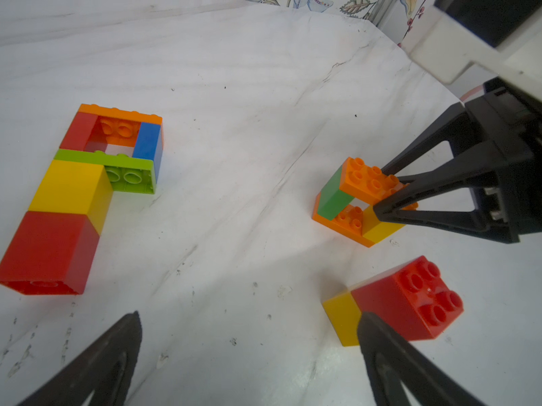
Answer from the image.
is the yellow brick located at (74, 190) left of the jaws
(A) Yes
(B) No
(A) Yes
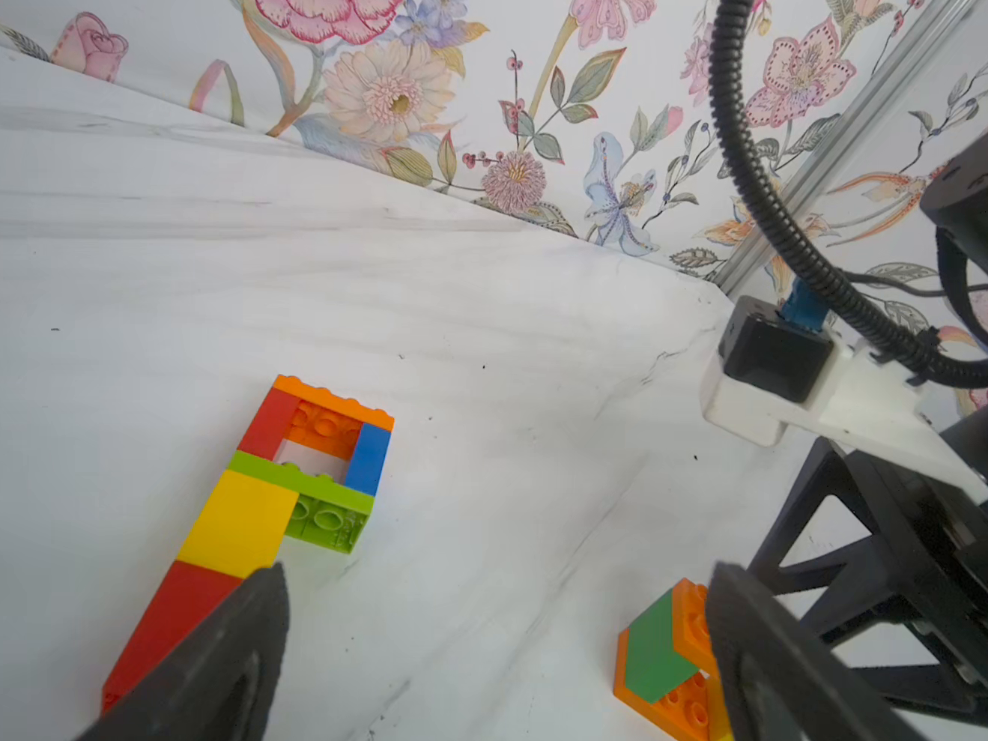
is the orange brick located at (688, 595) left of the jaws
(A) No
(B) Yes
(A) No
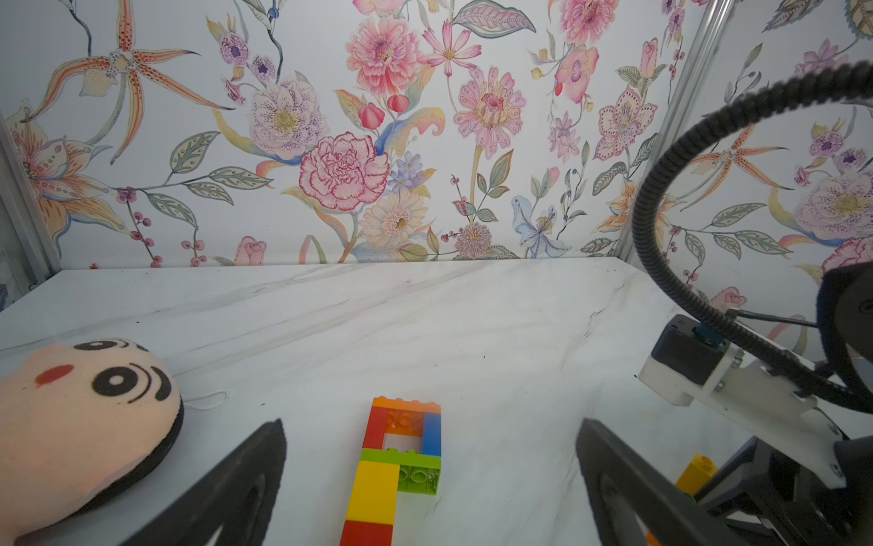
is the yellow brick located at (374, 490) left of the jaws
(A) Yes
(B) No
(A) Yes
